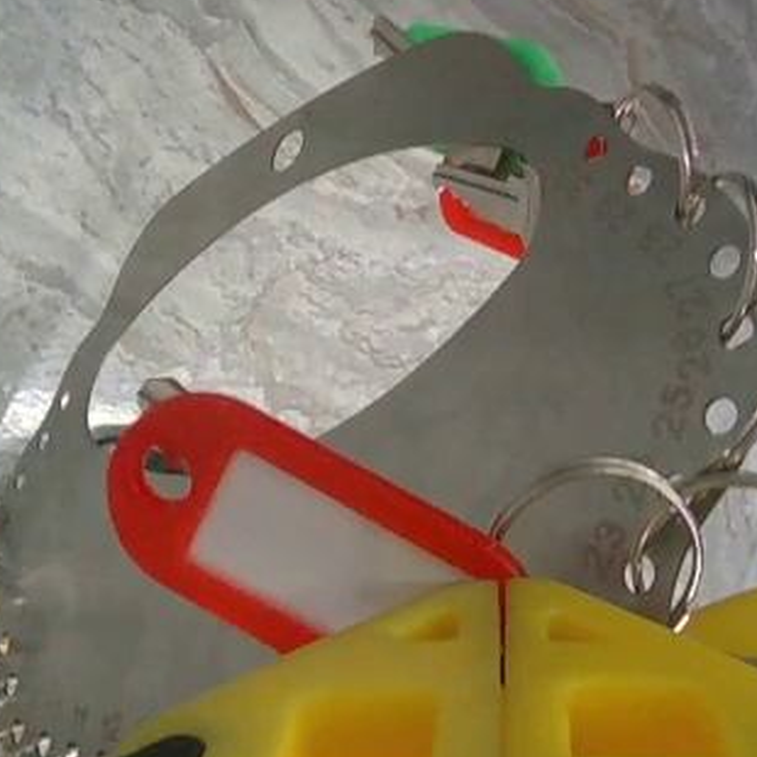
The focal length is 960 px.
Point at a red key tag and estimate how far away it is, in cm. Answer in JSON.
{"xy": [294, 543], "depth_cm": 9.7}
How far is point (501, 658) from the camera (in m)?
0.074
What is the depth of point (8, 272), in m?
0.200
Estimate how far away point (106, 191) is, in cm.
20.7
